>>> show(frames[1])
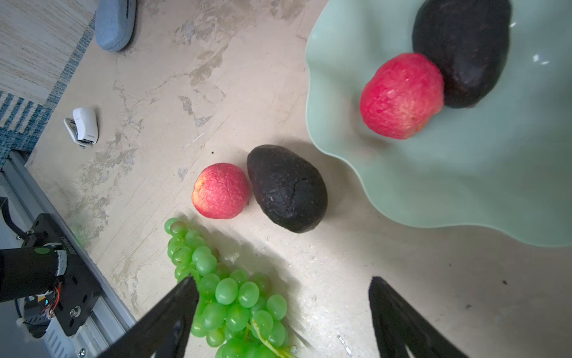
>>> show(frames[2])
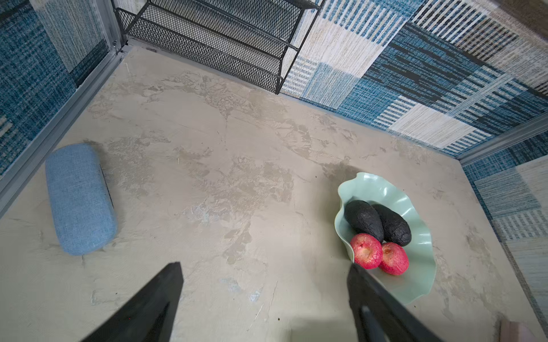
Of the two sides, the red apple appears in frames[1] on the right.
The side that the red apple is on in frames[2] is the right.
